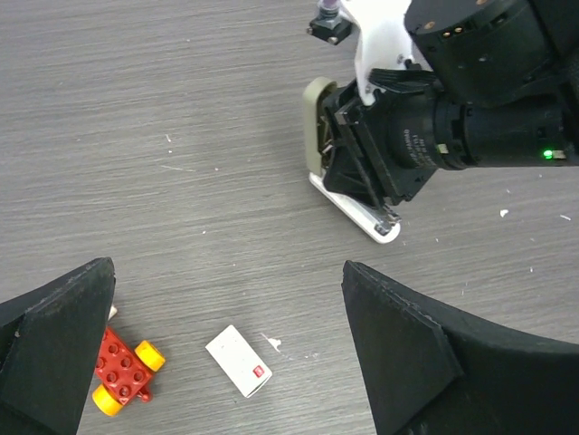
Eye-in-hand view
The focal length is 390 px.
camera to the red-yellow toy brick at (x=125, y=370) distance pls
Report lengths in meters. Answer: 0.326 m.
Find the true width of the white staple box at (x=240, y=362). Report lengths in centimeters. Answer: 3.1 cm.
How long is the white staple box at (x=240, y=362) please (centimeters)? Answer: 5.7 cm.
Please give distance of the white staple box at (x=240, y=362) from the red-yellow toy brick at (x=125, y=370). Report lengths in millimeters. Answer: 97 mm.
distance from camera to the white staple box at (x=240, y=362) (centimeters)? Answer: 34.0 cm.
